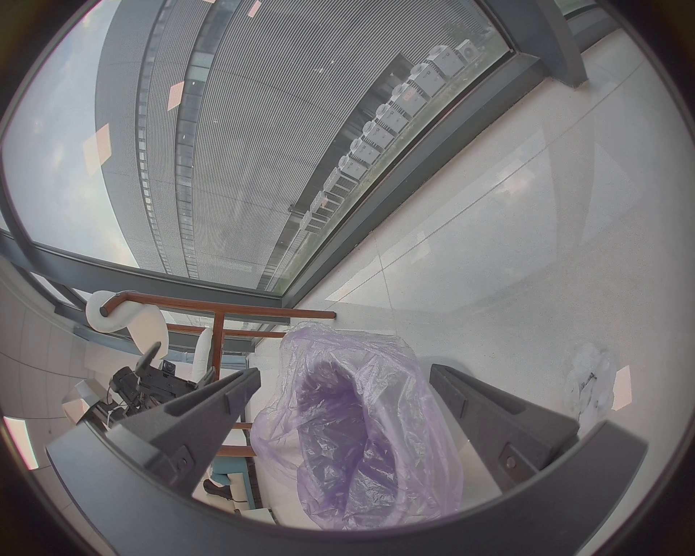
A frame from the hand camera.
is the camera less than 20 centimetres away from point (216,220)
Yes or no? No
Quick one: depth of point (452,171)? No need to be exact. 36 centimetres
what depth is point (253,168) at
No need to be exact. 43 centimetres
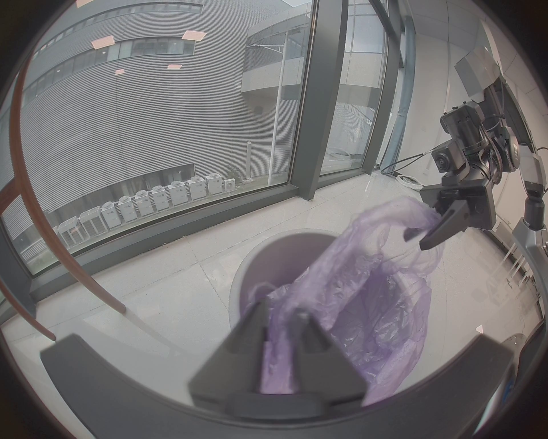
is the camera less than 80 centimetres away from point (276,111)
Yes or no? Yes
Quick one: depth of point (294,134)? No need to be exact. 72 centimetres
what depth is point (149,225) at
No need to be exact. 45 centimetres
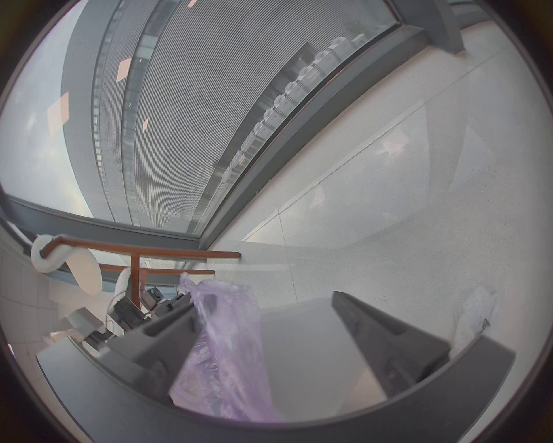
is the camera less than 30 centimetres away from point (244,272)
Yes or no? No
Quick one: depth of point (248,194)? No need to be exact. 55 centimetres
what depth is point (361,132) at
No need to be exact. 26 centimetres
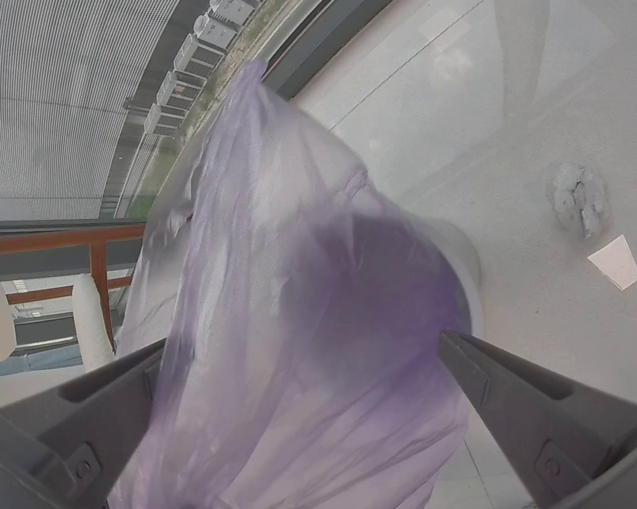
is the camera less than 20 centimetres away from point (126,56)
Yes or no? No
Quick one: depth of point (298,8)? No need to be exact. 40 centimetres
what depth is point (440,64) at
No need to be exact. 35 centimetres
